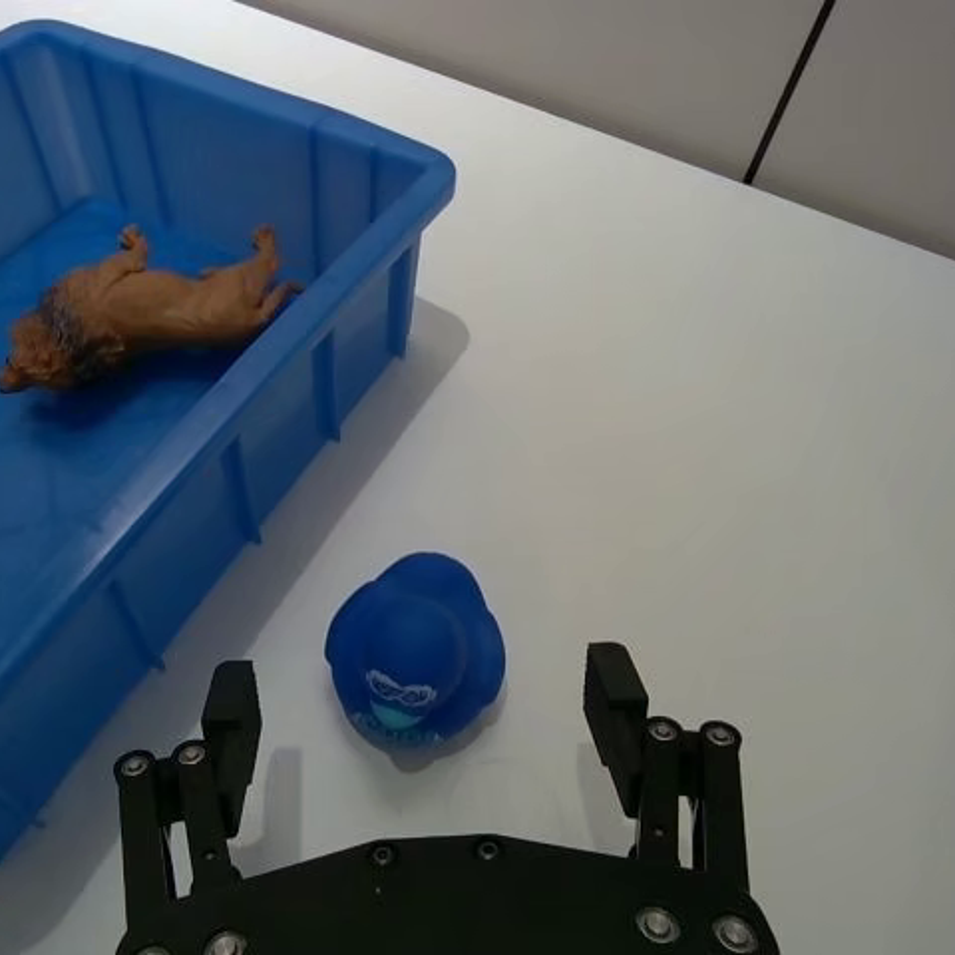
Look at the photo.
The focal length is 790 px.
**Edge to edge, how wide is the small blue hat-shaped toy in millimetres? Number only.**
46

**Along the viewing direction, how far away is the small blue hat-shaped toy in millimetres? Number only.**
182

